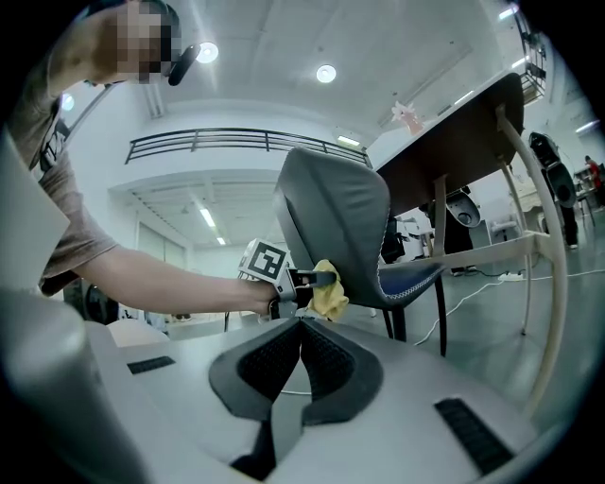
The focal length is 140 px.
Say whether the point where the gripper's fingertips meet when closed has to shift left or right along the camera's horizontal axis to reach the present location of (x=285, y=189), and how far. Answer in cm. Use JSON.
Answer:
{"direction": "left", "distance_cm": 4.6}

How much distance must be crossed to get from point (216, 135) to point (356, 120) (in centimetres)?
517.2

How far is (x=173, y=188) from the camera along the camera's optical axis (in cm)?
241.4

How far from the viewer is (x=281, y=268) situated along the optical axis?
0.240m

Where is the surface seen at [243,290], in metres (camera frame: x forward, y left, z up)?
(0.230, 0.101, -0.078)

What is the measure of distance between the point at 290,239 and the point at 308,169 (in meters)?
0.274

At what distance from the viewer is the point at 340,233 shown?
10.61 inches

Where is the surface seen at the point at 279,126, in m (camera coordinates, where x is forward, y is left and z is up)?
(3.145, 0.609, 3.186)

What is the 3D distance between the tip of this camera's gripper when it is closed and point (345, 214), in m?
0.208

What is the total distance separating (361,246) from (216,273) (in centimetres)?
766.7

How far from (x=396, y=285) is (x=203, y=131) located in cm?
399.5

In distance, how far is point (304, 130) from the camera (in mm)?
3516

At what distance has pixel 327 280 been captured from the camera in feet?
0.985

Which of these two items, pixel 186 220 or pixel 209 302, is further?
pixel 186 220

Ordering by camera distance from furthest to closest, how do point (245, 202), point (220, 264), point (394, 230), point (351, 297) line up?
1. point (220, 264)
2. point (245, 202)
3. point (394, 230)
4. point (351, 297)

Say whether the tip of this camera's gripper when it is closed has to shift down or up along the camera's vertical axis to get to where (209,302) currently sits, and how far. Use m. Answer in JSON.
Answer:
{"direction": "down", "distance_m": 0.039}

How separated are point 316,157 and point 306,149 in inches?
1.40

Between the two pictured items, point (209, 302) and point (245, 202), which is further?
point (245, 202)

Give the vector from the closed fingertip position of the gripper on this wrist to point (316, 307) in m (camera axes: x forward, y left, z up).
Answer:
(0.208, -0.040, -0.092)

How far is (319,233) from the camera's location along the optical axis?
33.9 cm

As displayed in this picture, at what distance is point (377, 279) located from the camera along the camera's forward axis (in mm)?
237

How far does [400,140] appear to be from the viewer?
2.799 meters

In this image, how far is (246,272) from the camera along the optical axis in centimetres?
22.4

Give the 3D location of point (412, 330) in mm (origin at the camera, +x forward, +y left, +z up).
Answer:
(747, -757, -584)

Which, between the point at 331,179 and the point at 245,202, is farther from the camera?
the point at 245,202

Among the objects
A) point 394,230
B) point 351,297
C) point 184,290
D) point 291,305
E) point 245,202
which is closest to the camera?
point 184,290

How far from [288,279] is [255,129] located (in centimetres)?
384.6
